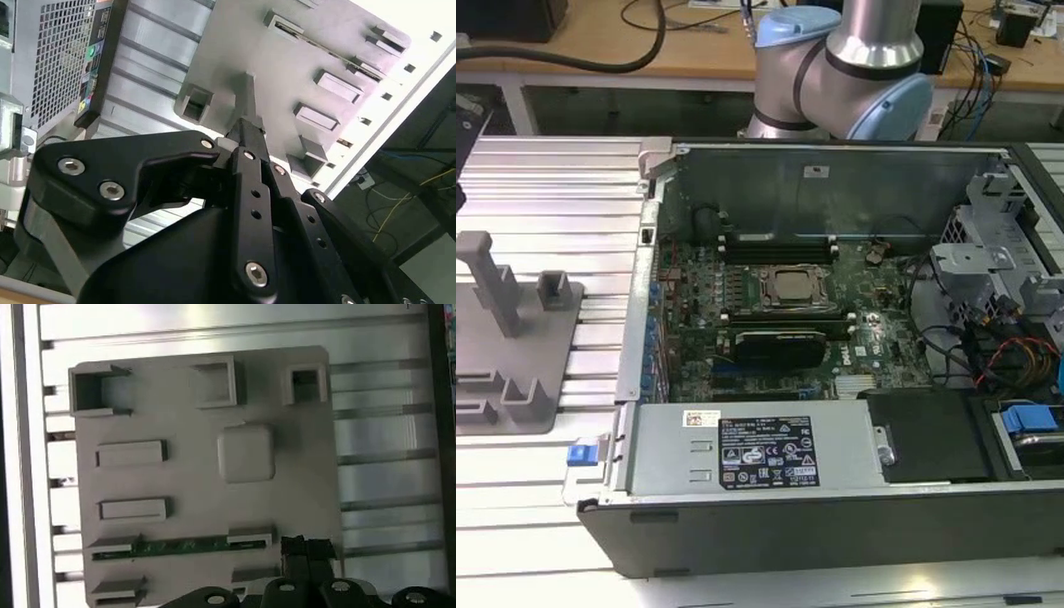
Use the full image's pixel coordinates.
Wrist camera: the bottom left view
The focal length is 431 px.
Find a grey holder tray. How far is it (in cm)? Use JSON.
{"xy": [292, 442], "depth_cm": 36.3}
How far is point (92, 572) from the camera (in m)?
0.354
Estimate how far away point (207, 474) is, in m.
0.359
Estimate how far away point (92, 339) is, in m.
0.371
